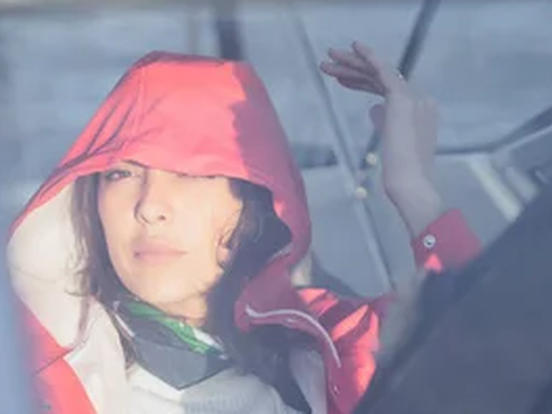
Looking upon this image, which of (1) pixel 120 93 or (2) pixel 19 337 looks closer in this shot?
(2) pixel 19 337

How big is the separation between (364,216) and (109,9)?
9.5 inches

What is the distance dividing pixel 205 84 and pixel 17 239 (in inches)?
8.4

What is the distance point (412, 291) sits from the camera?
3.31 feet

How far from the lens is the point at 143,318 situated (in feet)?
3.25

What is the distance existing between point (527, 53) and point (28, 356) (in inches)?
15.7

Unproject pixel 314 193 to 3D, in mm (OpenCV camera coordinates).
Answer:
(26, -9, 1062)

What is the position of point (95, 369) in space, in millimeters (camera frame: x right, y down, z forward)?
(-109, 98, 956)

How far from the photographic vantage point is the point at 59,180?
3.23 feet

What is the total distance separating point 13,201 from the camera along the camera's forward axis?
33.3 inches

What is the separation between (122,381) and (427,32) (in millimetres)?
282

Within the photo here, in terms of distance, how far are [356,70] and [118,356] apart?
235 mm

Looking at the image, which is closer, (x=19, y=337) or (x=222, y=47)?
(x=19, y=337)

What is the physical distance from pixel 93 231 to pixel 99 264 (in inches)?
0.9

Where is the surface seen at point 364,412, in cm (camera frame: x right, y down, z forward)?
(6, 13, 100)

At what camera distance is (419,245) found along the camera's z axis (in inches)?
40.2

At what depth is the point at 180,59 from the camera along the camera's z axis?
101 centimetres

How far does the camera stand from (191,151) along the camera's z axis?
1.05 metres

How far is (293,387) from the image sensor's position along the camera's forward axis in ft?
3.29

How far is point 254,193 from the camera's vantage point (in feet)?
3.39
